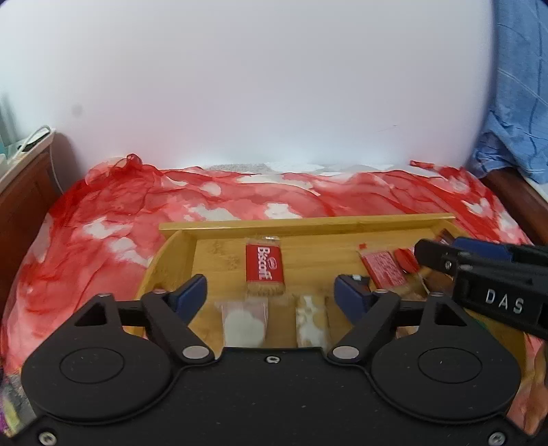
The red cloth at x=98, y=240, as compared with the wooden tray at x=318, y=248, is found further to the left in the image.
If the red Biscoff packet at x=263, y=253 were picked up and set down at the red cloth at x=98, y=240, it would have traveled across the image to the left.
